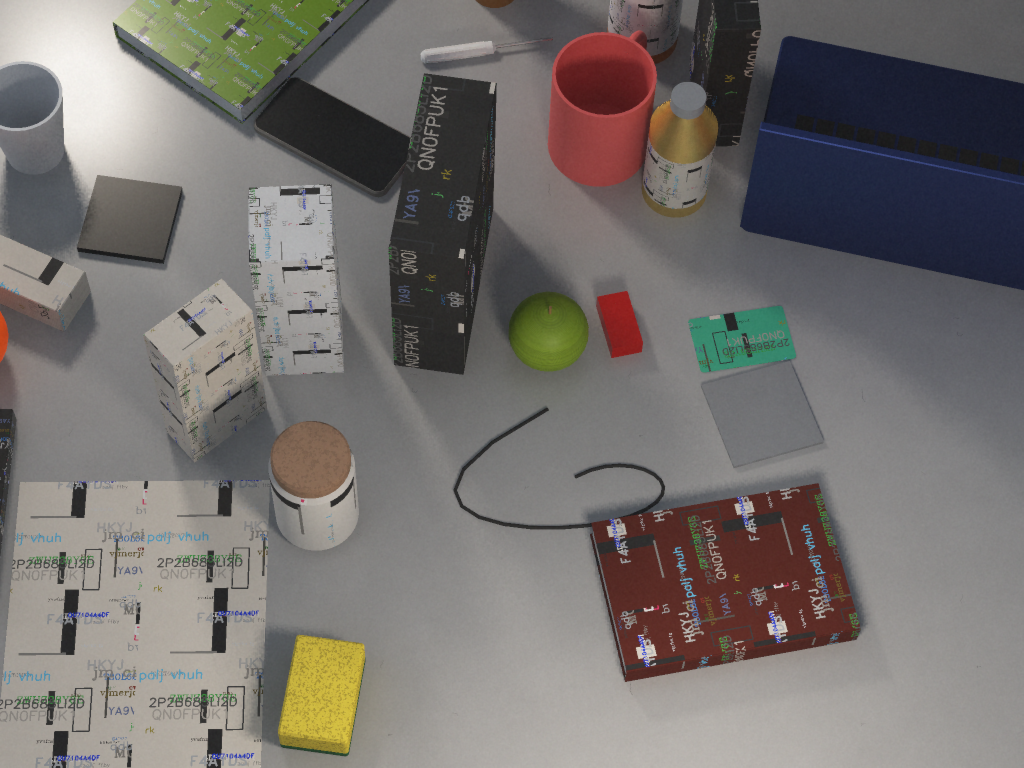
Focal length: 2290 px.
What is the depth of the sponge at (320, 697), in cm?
180.8
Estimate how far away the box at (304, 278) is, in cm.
186.9
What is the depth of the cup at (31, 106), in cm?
208.6
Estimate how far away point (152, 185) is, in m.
2.063
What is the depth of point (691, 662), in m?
1.847
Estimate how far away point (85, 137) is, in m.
2.095
